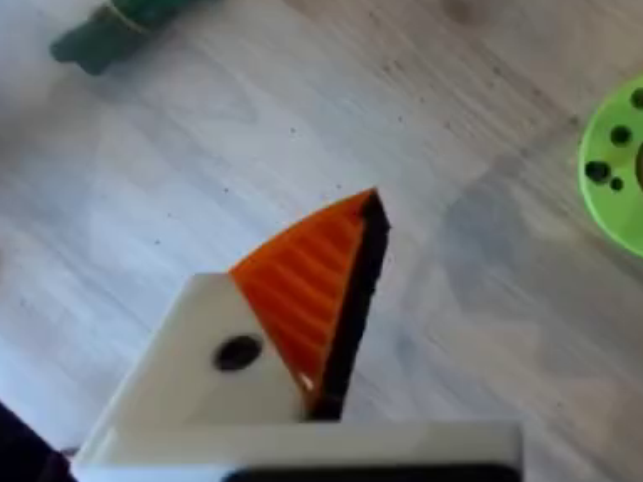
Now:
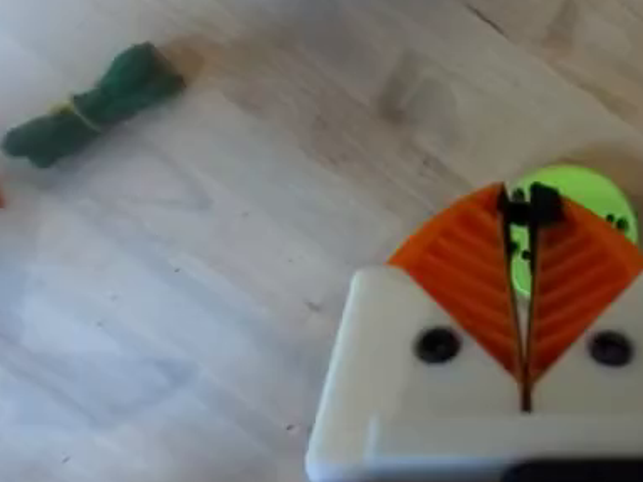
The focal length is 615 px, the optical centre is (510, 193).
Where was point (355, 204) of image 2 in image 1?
[412, 120]
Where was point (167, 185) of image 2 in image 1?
[214, 95]
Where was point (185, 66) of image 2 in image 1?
out of view
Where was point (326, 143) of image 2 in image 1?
[380, 46]
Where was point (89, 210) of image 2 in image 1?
[143, 121]
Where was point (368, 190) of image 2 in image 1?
[427, 104]
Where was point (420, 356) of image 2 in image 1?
on the gripper
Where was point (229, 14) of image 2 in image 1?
out of view
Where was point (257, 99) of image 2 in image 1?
out of view
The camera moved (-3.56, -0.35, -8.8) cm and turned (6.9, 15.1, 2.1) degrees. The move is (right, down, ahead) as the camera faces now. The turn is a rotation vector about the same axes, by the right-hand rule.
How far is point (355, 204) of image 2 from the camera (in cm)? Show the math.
In image 1: (412, 120)
Lens distortion: small
Corrected for the turn = (412, 120) rotated by (-6.9, -15.1, -2.1) degrees = (234, 199)
Parallax in x = 234 - 355 = -121 px
Pixels from centre = 234 - 510 = -276 px
Depth = (focal length * move right - pixels from centre * move ahead) / parallax = (615 * (-3.56) - (-276) * (-8.8)) / (-121) = (-2189.4 - 2428.8) / (-121) = -4618.2 / (-121) = 38.2 cm
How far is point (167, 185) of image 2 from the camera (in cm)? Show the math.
In image 1: (214, 95)
Lens distortion: small
Corrected for the turn = (214, 95) rotated by (-6.9, -15.1, -2.1) degrees = (-18, 175)
Parallax in x = -18 - 167 = -185 px
Pixels from centre = -18 - 510 = -528 px
Depth = (focal length * move right - pixels from centre * move ahead) / parallax = (615 * (-3.56) - (-528) * (-8.8)) / (-185) = (-2189.4 - 4646.4) / (-185) = -6835.8 / (-185) = 37.0 cm
